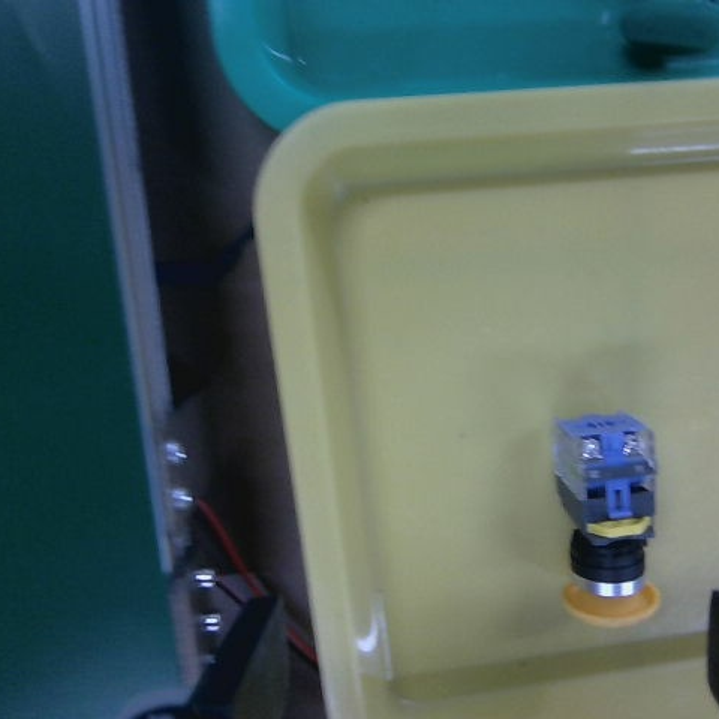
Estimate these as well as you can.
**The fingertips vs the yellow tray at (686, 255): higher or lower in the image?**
In the image, the fingertips appear lower than the yellow tray at (686, 255).

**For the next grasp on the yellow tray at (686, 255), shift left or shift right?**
Right for the yellow tray at (686, 255).

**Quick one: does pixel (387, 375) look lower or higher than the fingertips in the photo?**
Pixel (387, 375) is higher in the photo.

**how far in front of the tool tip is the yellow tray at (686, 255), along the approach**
Around 123 mm to go.

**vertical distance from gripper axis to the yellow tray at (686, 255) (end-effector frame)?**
The yellow tray at (686, 255) is 89 mm up.

